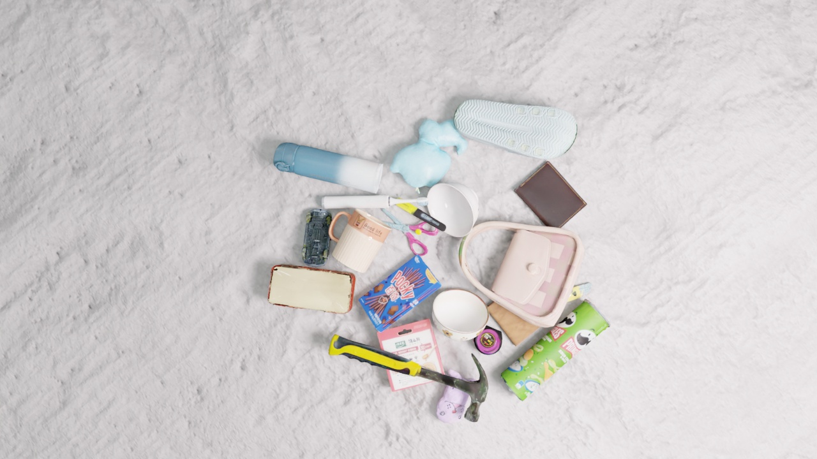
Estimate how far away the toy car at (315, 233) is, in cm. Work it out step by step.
Opposite edges: (319, 209), (314, 265)
Physical size across the view ≈ 11.8 cm
Apparent size = √((319 - 314)² + (265 - 209)²) = 56 px
Focal length ≈ 590 px
Distance from the camera = focal length · physical size / apparent size = 590 · 11.8 / 56 = 124.3 cm
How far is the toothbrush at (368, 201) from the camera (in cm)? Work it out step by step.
Opposite edges: (321, 202), (427, 200)
Physical size across the view ≈ 21.7 cm
Apparent size = √((427 - 321)² + (202 - 200)²) = 106 px
Distance from the camera = focal length · physical size / apparent size = 590 · 21.7 / 106 = 120.8 cm
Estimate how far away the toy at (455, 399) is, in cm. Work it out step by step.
Opposite edges: (459, 373), (443, 421)
Physical size across the view ≈ 10.4 cm
Apparent size = √((459 - 443)² + (421 - 373)²) = 51 px
Distance from the camera = focal length · physical size / apparent size = 590 · 10.4 / 51 = 120.3 cm
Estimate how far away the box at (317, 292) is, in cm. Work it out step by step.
Opposite edges: (269, 283), (353, 294)
Physical size across the view ≈ 17.2 cm
Apparent size = √((353 - 269)² + (294 - 283)²) = 85 px
Distance from the camera = focal length · physical size / apparent size = 590 · 17.2 / 85 = 119.4 cm
